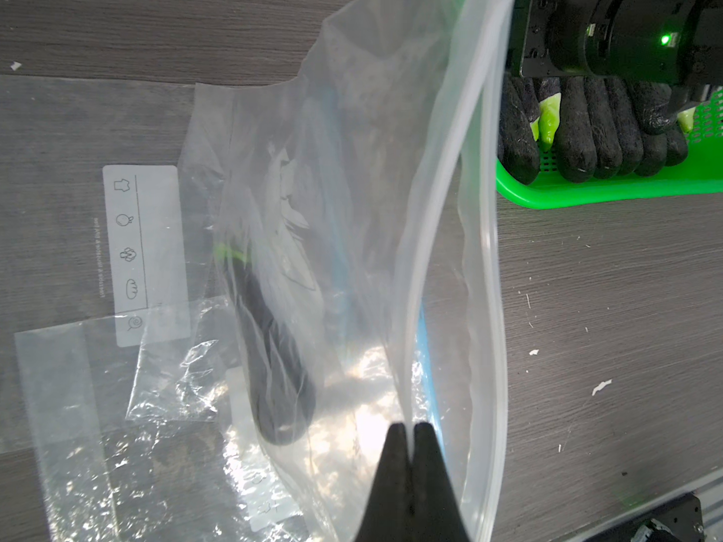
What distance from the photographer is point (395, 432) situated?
88 mm

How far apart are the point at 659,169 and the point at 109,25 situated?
0.58 m

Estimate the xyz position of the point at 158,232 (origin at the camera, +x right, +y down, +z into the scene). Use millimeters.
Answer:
(-168, -31, 305)

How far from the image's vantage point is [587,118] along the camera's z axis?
33.3 cm

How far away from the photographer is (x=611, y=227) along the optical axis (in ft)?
1.30

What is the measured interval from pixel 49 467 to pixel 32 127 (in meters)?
0.24

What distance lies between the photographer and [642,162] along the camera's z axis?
35.3 cm

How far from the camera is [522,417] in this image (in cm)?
37.1

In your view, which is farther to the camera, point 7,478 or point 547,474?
point 547,474

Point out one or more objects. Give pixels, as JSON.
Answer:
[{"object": "zip-top bag", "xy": [383, 97]}, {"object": "eggplant", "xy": [273, 362]}]

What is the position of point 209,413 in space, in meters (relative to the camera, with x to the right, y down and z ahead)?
(-0.128, 0.114, 0.314)

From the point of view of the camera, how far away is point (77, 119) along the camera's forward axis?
0.29m

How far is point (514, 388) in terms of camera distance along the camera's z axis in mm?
369

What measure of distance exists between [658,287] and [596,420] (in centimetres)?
19.0

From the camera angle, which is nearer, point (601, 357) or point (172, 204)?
point (172, 204)

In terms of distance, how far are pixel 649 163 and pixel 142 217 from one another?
0.53 m

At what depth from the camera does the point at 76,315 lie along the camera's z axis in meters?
0.29

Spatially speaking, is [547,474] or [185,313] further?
[547,474]
